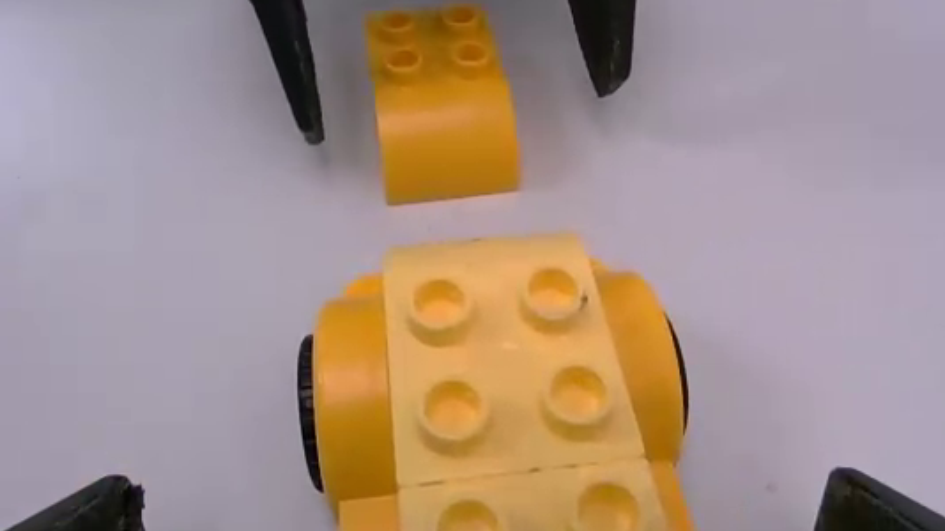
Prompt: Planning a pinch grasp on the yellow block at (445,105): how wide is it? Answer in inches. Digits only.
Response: 1.2

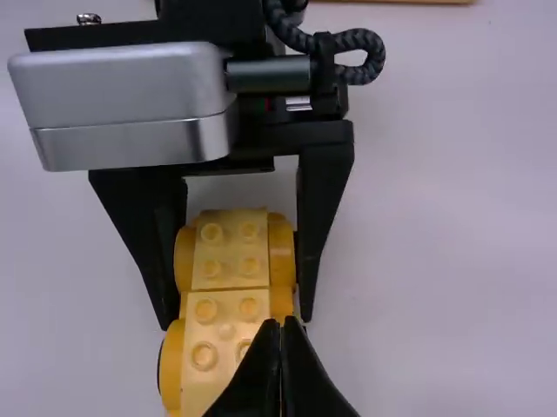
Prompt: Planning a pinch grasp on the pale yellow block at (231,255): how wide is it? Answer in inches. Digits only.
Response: 1.2

